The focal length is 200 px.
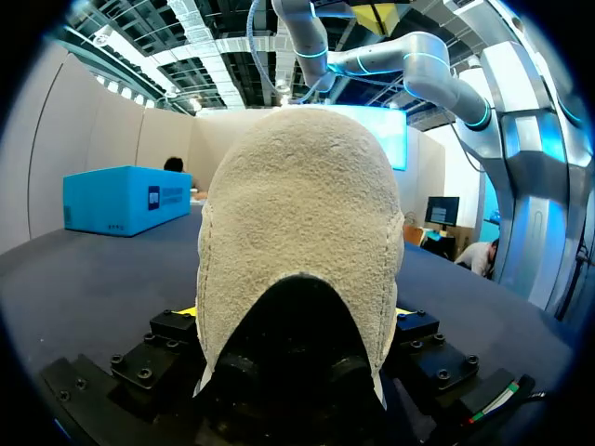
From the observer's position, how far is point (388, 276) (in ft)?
0.177

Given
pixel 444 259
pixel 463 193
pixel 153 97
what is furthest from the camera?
pixel 153 97

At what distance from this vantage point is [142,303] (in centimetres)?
12.5

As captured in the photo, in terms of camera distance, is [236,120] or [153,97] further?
[153,97]

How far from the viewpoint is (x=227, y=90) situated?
3645 millimetres

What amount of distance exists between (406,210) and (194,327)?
8.459 feet

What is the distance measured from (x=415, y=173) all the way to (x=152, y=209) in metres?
2.681

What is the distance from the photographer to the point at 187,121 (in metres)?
2.049

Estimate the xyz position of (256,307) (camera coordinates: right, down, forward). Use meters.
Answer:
(-0.011, 0.021, 0.049)

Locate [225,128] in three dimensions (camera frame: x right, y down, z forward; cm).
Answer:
(-89.5, -125.8, 216.1)

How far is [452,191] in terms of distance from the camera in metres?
2.328

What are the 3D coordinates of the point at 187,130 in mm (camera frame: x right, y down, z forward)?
(-1441, -1290, 2093)

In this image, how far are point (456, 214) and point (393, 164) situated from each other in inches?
40.42

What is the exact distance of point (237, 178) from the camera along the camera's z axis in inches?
2.27

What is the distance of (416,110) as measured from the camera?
3.127m

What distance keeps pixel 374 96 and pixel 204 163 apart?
13.265ft

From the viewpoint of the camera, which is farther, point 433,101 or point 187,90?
point 187,90

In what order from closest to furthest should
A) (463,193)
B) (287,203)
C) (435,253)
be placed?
1. (287,203)
2. (435,253)
3. (463,193)

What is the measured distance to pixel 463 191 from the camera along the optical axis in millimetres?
2136

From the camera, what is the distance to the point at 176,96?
360.3cm

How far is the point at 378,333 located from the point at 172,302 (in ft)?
0.542

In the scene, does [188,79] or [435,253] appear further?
[188,79]
